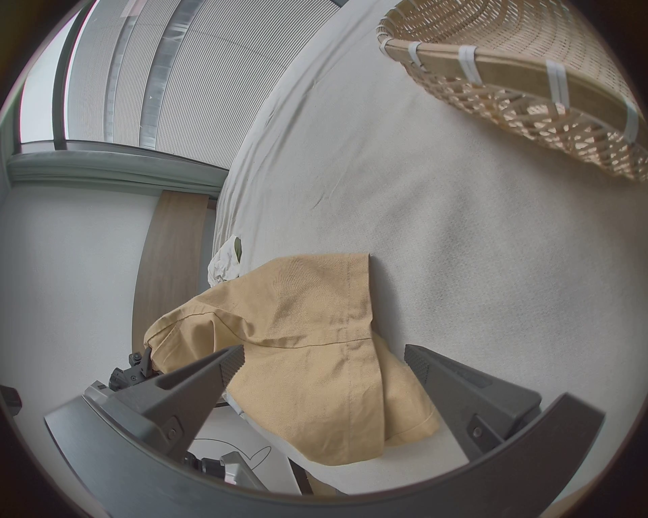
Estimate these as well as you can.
Operator: The surface at <273, 120> — depth in mm? Return JSON.
Robot: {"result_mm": 473}
Operator: Please tell me the depth of the surface at <260, 218> as seen from the camera. Report lengths in mm. Return JSON.
Robot: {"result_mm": 412}
Operator: what depth is the surface at <191, 219> at
Report lengths in mm. Return JSON.
Robot: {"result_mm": 1086}
Operator: checking depth order, the surface at <231, 257> or the surface at <288, 329> nearer the camera? Return JSON.
Robot: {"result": "surface at <288, 329>"}
Operator: ok so the surface at <392, 158> and the surface at <196, 233>, which one is further away from the camera in this shot
Return JSON.
Robot: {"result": "surface at <196, 233>"}
Operator: How far apart are the surface at <273, 120> and the surface at <288, 329> in real space, point to point in mm? Return JSON.
Robot: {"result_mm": 624}
